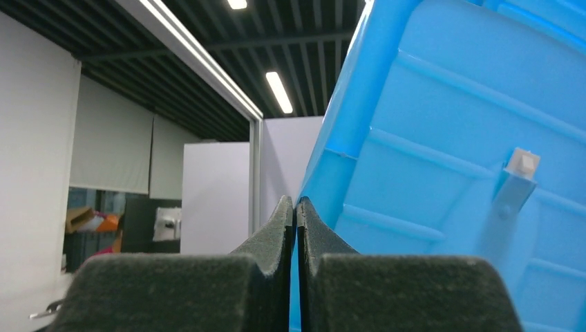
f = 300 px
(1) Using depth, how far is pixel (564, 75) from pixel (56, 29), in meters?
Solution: Around 2.733 m, point to point.
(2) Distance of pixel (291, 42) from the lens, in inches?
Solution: 86.1 in from the camera.
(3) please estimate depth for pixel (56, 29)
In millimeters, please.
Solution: That's 2012 mm.
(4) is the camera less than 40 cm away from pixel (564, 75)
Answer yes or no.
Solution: yes
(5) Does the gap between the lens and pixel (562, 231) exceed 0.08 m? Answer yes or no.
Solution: yes
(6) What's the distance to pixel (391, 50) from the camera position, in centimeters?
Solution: 18.0 cm from the camera.
